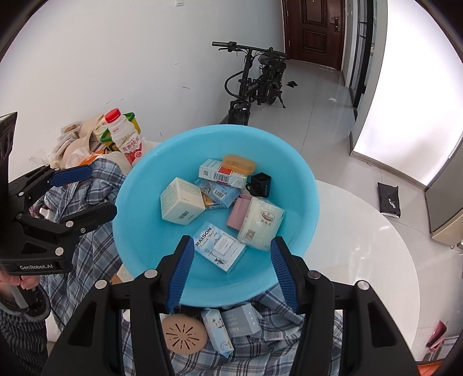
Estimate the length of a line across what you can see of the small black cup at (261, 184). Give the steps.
Physical size ≈ 4.3 cm
Edge pixels: (247, 182), (270, 186)
Apparent size = √((270 − 247)² + (186 − 182)²) = 23 px
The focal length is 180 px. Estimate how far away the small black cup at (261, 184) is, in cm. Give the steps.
Distance = focal length × physical size ÷ apparent size = 180 × 4.3 ÷ 23 = 33.7 cm
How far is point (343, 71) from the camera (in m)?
2.26
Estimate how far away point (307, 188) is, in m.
0.22
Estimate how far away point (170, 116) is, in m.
1.04
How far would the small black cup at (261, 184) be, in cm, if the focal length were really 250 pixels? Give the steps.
Distance = focal length × physical size ÷ apparent size = 250 × 4.3 ÷ 23 = 46.7 cm
